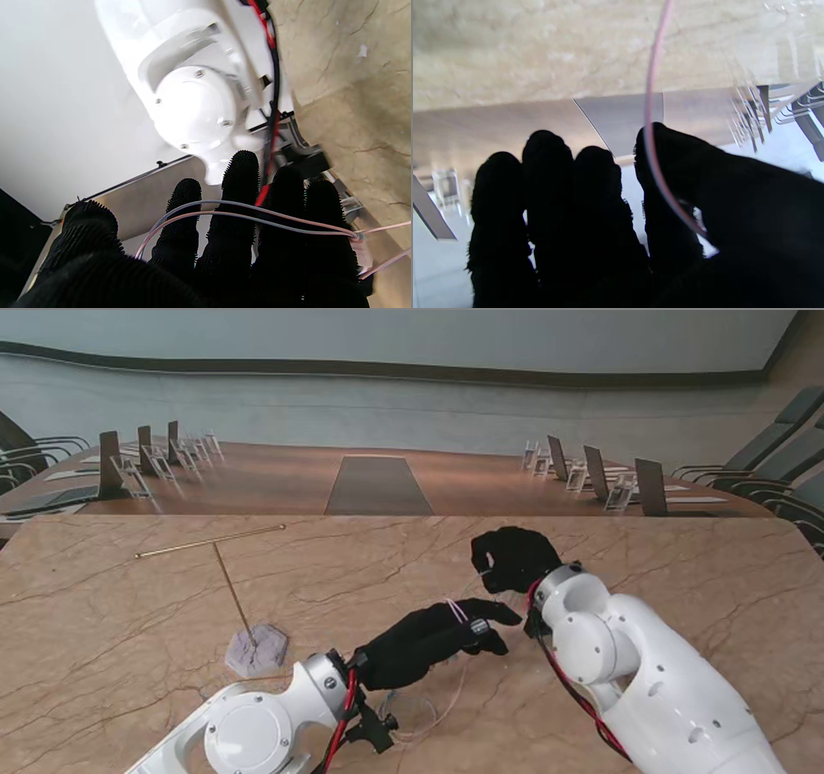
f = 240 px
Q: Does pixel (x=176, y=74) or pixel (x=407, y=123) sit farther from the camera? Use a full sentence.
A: Of pixel (x=176, y=74) and pixel (x=407, y=123), the one with the larger depth is pixel (x=407, y=123).
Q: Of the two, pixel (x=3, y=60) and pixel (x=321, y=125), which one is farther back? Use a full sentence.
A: As for pixel (x=3, y=60) and pixel (x=321, y=125), the farther away is pixel (x=3, y=60).
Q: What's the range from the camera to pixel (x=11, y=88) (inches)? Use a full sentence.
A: The distance between the lens and pixel (x=11, y=88) is 60.9 inches.
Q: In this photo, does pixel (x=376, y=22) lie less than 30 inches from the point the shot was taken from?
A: Yes
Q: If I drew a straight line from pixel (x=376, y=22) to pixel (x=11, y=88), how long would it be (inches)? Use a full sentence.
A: The actual distance between pixel (x=376, y=22) and pixel (x=11, y=88) is close to 75.6 inches.
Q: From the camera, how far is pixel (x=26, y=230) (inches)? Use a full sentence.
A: Pixel (x=26, y=230) has a depth from the camera of 86.0 inches.
